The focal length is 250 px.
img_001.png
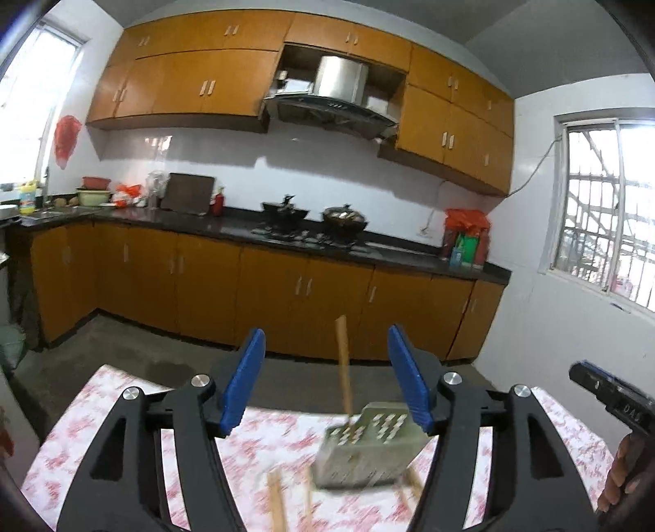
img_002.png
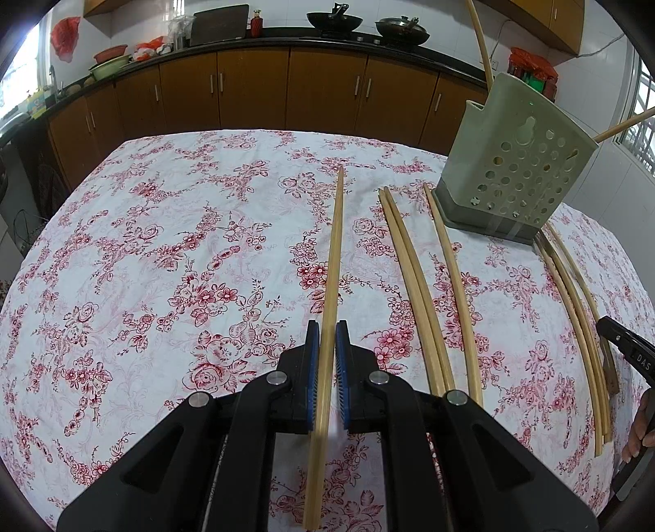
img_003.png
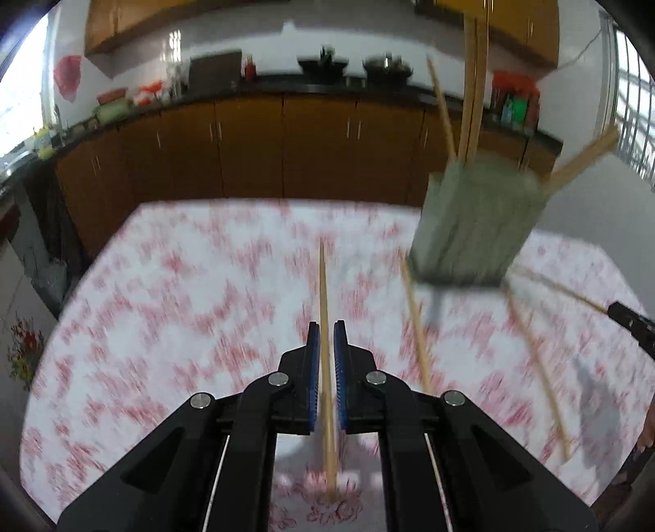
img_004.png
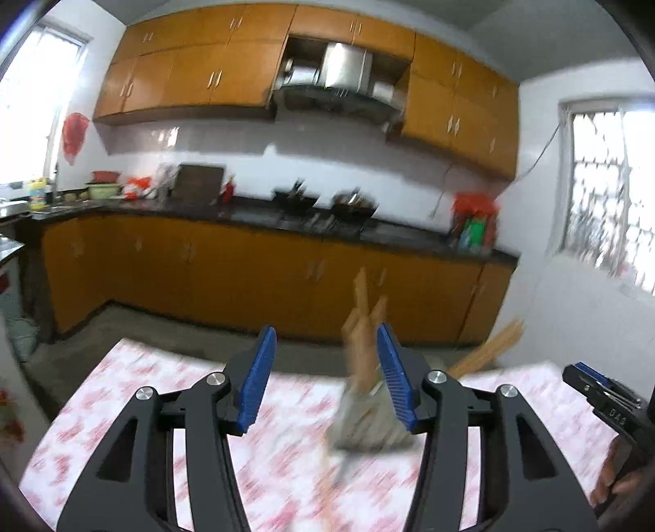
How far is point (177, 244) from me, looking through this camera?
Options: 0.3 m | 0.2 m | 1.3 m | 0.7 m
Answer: 1.3 m
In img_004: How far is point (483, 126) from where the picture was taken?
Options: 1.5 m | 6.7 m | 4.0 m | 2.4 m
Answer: 1.5 m
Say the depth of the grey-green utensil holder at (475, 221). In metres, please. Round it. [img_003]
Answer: 0.2 m
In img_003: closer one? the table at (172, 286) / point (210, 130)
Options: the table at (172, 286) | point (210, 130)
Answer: the table at (172, 286)
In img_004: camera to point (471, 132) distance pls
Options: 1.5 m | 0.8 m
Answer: 1.5 m
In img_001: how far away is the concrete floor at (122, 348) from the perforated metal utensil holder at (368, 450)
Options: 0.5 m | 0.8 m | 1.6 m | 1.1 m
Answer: 1.6 m
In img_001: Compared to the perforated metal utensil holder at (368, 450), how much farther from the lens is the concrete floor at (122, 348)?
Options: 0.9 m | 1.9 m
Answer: 0.9 m
